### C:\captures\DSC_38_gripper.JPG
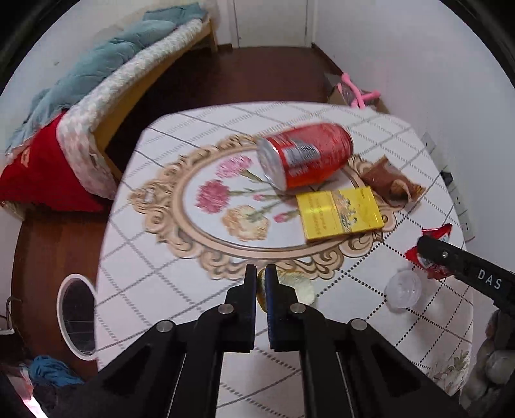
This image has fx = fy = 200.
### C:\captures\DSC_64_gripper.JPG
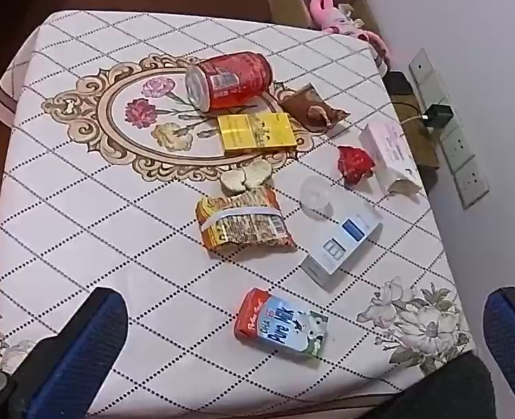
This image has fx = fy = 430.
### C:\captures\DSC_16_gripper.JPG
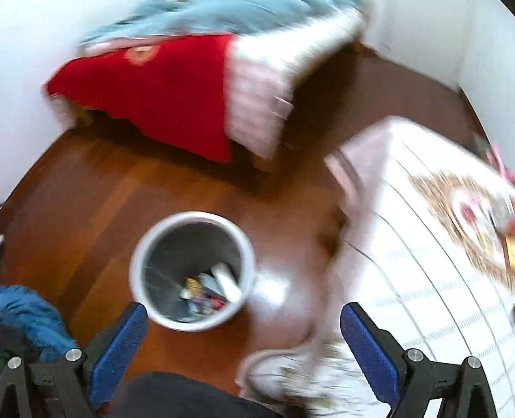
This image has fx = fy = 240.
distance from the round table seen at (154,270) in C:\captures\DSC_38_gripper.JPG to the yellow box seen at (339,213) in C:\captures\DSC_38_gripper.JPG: 21.4 centimeters.
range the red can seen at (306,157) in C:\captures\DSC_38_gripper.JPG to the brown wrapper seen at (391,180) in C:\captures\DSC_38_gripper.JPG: 11.9 centimeters.
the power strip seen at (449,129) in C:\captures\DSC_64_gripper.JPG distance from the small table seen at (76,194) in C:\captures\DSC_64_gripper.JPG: 82.2 centimeters.
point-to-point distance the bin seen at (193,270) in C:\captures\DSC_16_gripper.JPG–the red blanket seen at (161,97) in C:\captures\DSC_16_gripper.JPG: 60.1 centimeters.
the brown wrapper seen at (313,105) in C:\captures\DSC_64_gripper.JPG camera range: 56.4 centimeters.
